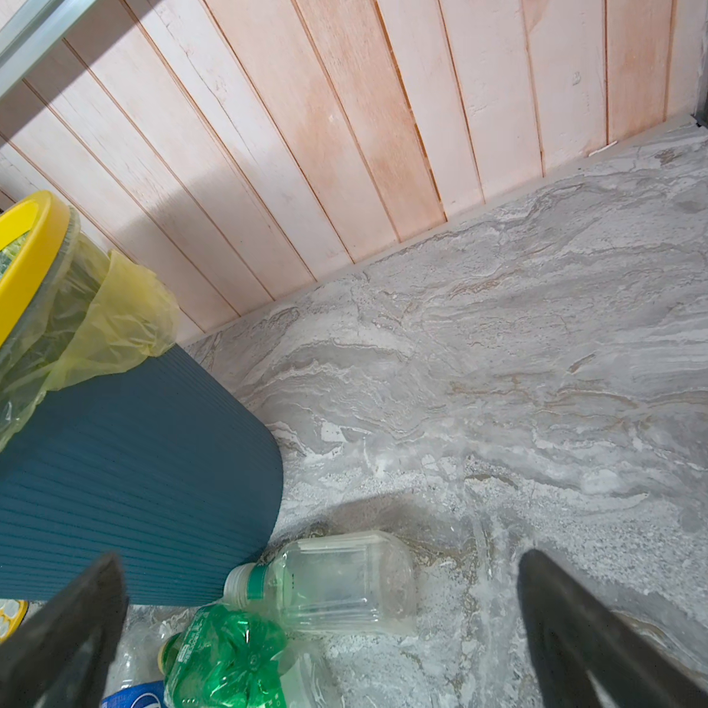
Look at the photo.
### Does the gripper have to shift right to be in line with the green bottle, which stays put? Yes or no?
no

### In the image, does the green bottle appear up or down from the bin seen at (140, 465)?
down

### From the bin seen at (140, 465), is the gripper toward the right or left edge of the image?
right

### Does pushing the gripper 6 cm ahead make its fingertips overshoot the green bottle? Yes or no?
no

